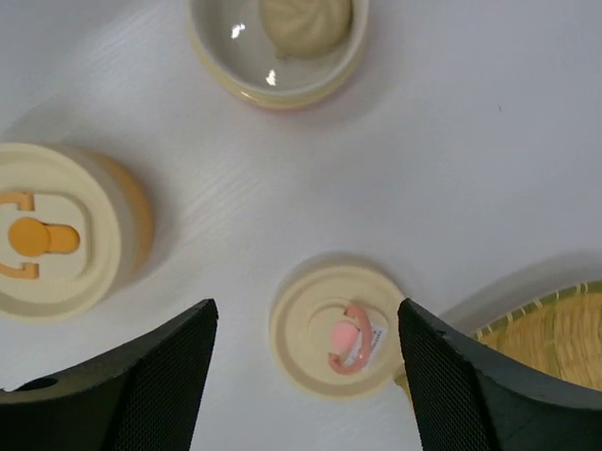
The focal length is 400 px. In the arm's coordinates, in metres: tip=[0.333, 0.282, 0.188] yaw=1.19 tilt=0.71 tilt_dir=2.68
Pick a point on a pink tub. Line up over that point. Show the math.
Pink tub: at (278, 76)
Spot straight below the gripper: (292, 239)
Error right in the image ≈ -0.011 m
Error up in the image ≈ 0.118 m
Image right, in the arm's axes = (cos(yaw), sin(yaw)) = (cos(1.19), sin(1.19)) = (0.372, 0.928)
Image up, in the arm's axes = (-sin(yaw), cos(yaw)) = (-0.928, 0.372)
Move = error right × image right + error up × image up = -0.011 × (0.372, 0.928) + 0.118 × (-0.928, 0.372) = (-0.114, 0.034) m
Target = tip + move = (0.333, 0.282) + (-0.114, 0.034) = (0.219, 0.316) m
Distance to move = √((-0.114)² + 0.034²) = 0.119 m
Already lined up (within 0.02 m)? 0.119 ≥ 0.02, so no
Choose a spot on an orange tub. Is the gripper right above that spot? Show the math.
Orange tub: at (58, 241)
Spot straight below the gripper: (292, 239)
Error right in the image ≈ -0.147 m
Error up in the image ≈ 0.008 m
Image right, in the arm's axes = (cos(yaw), sin(yaw)) = (cos(1.19), sin(1.19)) = (0.372, 0.928)
Image up, in the arm's axes = (-sin(yaw), cos(yaw)) = (-0.928, 0.372)
Move = error right × image right + error up × image up = -0.147 × (0.372, 0.928) + 0.008 × (-0.928, 0.372) = (-0.062, -0.133) m
Target = tip + move = (0.333, 0.282) + (-0.062, -0.133) = (0.271, 0.149) m
Distance to move = √((-0.062)² + (-0.133)²) = 0.147 m
Lined up (within 0.02 m)? 0.147 ≥ 0.02, so no
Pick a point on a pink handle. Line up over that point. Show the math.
Pink handle: at (365, 336)
Spot straight below the gripper: (292, 239)
Error right in the image ≈ 0.056 m
Error up in the image ≈ -0.072 m
Image right, in the arm's axes = (cos(yaw), sin(yaw)) = (cos(1.19), sin(1.19)) = (0.372, 0.928)
Image up, in the arm's axes = (-sin(yaw), cos(yaw)) = (-0.928, 0.372)
Move = error right × image right + error up × image up = 0.056 × (0.372, 0.928) + (-0.072) × (-0.928, 0.372) = (0.088, 0.025) m
Target = tip + move = (0.333, 0.282) + (0.088, 0.025) = (0.421, 0.307) m
Distance to move = √(0.088² + 0.025²) = 0.091 m
Already lined up (within 0.02 m)? 0.091 ≥ 0.02, so no
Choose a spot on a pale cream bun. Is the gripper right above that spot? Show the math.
Pale cream bun: at (305, 23)
Spot straight below the gripper: (292, 239)
Error right in the image ≈ 0.006 m
Error up in the image ≈ 0.142 m
Image right, in the arm's axes = (cos(yaw), sin(yaw)) = (cos(1.19), sin(1.19)) = (0.372, 0.928)
Image up, in the arm's axes = (-sin(yaw), cos(yaw)) = (-0.928, 0.372)
Move = error right × image right + error up × image up = 0.006 × (0.372, 0.928) + 0.142 × (-0.928, 0.372) = (-0.130, 0.058) m
Target = tip + move = (0.333, 0.282) + (-0.130, 0.058) = (0.203, 0.340) m
Distance to move = √((-0.130)² + 0.058²) = 0.142 m
Lined up (within 0.02 m)? 0.142 ≥ 0.02, so no
